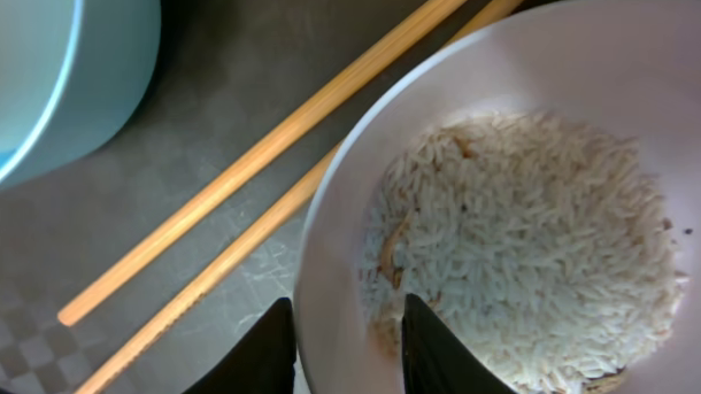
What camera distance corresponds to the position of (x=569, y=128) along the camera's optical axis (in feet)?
0.34

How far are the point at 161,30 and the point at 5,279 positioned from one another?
11.4 cm

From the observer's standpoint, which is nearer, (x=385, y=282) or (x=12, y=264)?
(x=385, y=282)

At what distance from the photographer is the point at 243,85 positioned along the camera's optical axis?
0.12 meters

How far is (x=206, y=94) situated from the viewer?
122 mm

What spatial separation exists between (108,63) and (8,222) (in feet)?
0.30

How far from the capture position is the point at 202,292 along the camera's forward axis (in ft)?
0.44

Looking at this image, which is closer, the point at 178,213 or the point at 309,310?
the point at 309,310

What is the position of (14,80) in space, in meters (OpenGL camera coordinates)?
(-0.118, 0.041, -0.126)

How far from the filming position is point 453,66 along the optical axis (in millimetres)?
91

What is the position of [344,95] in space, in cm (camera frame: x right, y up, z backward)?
(-0.2, 3.2, -11.8)

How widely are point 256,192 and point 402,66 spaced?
63 millimetres

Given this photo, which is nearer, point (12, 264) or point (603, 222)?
point (603, 222)

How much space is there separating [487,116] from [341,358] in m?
0.08

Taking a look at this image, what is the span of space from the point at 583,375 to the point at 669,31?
0.09 metres

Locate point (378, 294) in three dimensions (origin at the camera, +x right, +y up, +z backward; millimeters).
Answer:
(8, -27, -106)

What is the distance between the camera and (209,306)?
0.438 ft

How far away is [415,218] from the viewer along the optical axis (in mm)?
104

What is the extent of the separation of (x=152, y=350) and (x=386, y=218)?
10.5cm

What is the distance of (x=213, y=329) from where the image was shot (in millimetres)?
135

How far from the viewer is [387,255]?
4.14 inches
